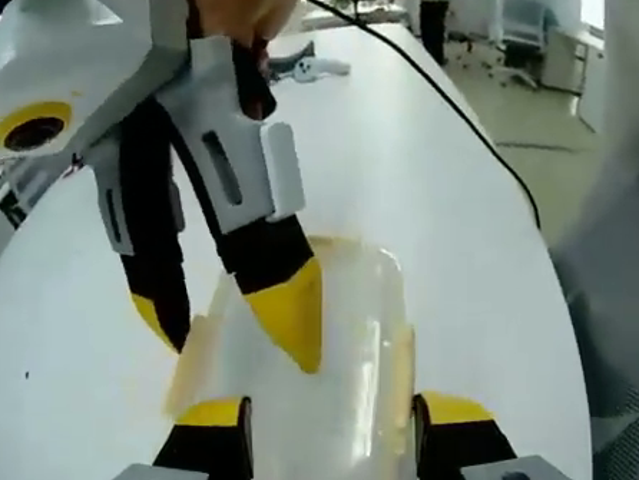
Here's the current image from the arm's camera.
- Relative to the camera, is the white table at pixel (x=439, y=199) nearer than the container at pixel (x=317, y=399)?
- nope
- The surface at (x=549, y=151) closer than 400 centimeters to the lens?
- yep
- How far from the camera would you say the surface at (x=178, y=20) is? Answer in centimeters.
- About 7.0 centimeters from the camera.
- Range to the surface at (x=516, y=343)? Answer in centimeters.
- Looks like 17.8 centimeters.
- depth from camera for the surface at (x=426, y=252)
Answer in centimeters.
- Its depth is about 25.1 centimeters.
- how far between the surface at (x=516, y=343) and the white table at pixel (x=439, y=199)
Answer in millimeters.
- Best guess: 165 millimeters.
